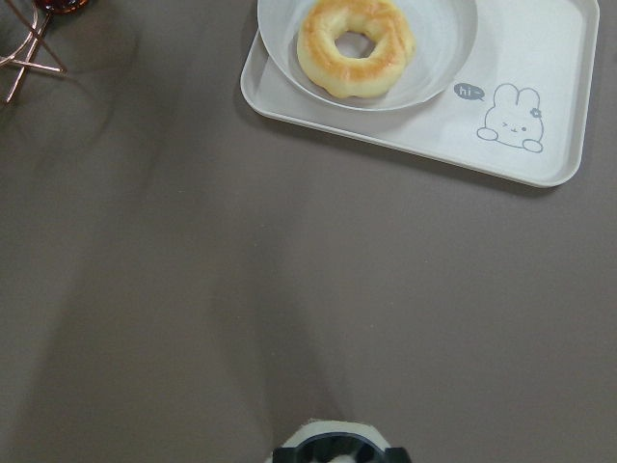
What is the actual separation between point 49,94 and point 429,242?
365mm

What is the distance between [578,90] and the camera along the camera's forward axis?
1.361ft

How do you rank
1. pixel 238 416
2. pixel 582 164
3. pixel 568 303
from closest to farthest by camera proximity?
pixel 238 416 → pixel 568 303 → pixel 582 164

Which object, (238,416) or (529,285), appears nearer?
(238,416)

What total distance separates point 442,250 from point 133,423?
11.00 inches

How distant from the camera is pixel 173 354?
0.352m

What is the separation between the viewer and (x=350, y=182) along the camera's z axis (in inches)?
15.33

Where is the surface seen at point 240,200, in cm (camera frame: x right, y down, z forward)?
(-5.9, -2.9, 38.4)

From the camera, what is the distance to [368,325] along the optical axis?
1.179 ft

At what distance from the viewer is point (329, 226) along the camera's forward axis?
1.245 feet

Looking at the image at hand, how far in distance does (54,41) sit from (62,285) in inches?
9.19

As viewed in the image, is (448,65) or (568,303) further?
(448,65)

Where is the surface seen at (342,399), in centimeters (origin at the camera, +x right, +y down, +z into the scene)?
(2.6, 12.8, 34.5)

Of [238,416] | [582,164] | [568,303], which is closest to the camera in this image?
[238,416]

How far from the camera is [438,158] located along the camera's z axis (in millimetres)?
390

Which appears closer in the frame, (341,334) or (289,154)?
(341,334)

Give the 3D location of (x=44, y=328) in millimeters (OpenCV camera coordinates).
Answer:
(-210, 75, 356)

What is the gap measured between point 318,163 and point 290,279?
0.344ft

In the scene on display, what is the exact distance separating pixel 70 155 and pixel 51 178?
0.084ft

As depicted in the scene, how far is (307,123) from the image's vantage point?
15.52 inches

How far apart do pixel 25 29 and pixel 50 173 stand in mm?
153

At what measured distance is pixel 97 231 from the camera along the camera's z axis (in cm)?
37.6

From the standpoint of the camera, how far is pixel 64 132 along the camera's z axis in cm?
39.8
